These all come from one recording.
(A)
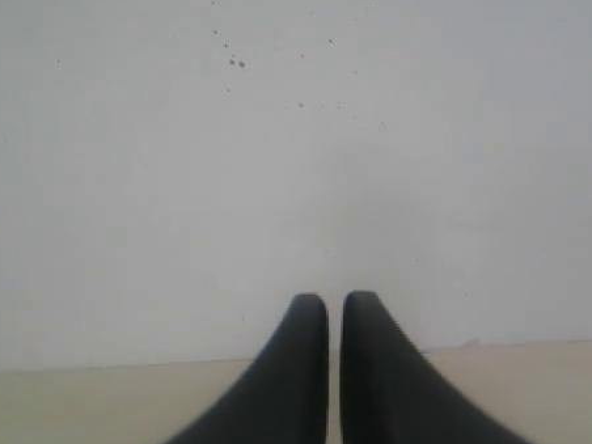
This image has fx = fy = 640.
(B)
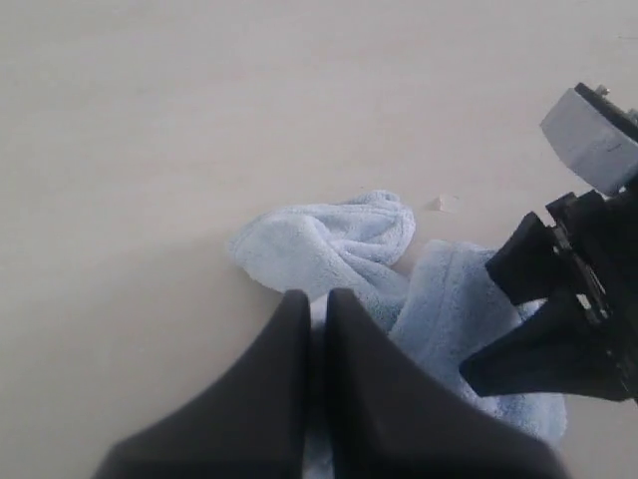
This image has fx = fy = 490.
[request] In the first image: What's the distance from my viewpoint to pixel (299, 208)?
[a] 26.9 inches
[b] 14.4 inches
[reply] a
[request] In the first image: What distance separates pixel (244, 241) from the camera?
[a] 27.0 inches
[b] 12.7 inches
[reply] a
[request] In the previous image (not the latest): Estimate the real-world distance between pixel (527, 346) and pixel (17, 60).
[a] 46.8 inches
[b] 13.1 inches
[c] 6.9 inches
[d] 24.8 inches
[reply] d
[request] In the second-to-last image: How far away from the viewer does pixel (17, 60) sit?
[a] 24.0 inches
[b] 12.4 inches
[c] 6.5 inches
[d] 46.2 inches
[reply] a
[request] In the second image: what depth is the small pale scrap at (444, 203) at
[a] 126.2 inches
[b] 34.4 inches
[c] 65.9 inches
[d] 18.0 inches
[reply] d
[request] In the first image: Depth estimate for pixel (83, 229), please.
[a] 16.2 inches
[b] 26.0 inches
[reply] b
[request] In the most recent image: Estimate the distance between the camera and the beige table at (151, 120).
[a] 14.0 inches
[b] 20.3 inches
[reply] b
